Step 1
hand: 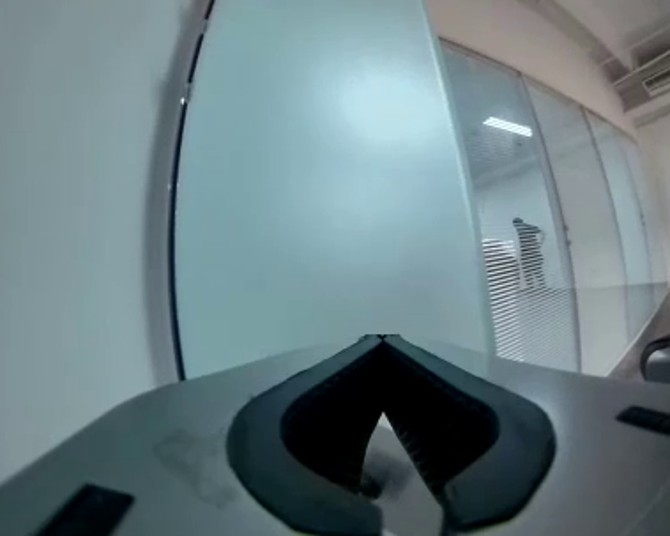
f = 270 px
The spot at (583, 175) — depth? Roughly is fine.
141 cm.
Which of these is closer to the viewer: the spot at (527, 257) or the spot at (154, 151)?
The spot at (154, 151).
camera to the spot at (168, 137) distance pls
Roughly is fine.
73 cm.
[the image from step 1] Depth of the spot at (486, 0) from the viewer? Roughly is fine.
120 cm.
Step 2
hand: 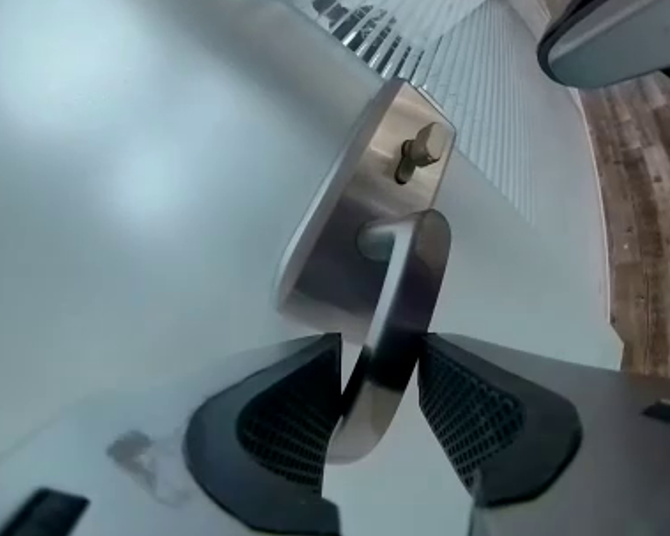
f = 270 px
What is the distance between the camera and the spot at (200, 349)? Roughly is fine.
20 cm.
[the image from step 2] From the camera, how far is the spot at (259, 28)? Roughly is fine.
21 cm.
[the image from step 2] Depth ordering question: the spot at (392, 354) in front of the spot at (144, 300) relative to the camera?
Yes.
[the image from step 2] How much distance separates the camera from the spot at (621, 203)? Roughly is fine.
66 cm.
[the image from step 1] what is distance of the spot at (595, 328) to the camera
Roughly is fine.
137 cm.
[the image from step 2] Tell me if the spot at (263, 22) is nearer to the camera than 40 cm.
Yes.
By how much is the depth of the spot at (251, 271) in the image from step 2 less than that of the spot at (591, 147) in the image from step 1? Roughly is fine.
128 cm.
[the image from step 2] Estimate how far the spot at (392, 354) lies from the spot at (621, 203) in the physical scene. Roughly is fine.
122 cm.
